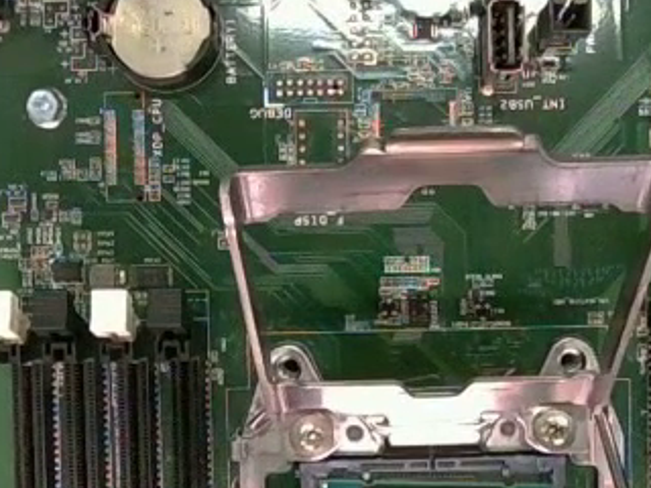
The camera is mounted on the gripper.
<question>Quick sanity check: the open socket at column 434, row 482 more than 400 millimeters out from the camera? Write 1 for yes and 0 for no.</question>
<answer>0</answer>
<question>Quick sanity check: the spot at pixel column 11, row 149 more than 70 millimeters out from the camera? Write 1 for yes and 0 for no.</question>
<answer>1</answer>
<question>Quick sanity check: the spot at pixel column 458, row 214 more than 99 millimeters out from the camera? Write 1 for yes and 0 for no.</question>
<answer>1</answer>
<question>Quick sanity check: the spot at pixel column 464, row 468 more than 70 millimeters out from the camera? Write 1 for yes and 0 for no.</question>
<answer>1</answer>
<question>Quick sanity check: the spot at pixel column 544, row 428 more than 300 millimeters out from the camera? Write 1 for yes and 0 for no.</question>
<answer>0</answer>
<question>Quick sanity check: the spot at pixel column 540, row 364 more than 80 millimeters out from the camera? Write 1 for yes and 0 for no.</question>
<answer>1</answer>
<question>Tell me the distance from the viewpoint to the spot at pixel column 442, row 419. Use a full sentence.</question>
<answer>Looking through the camera, the spot at pixel column 442, row 419 is about 154 millimeters away.</answer>
